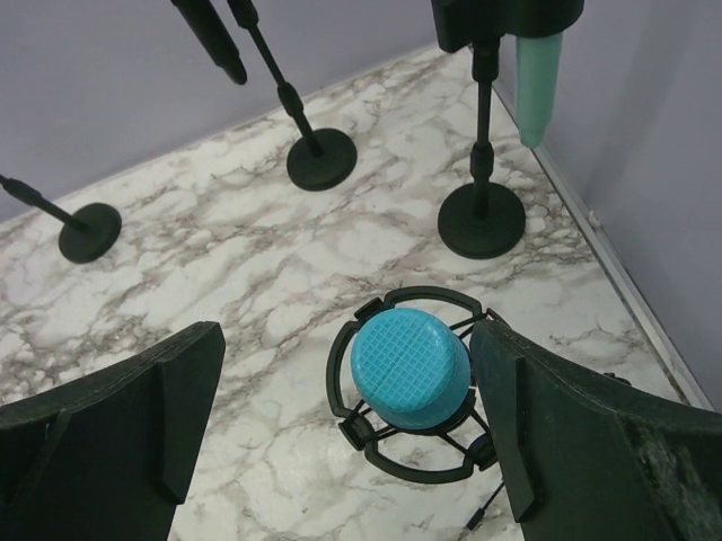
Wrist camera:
need to line the fingers up with the microphone at (223,56), which way, left or right?

Left

What is the projected distance from the fingertips to the microphone at (223,56) along the approach direction? A rough figure will do.

About 0.41 meters

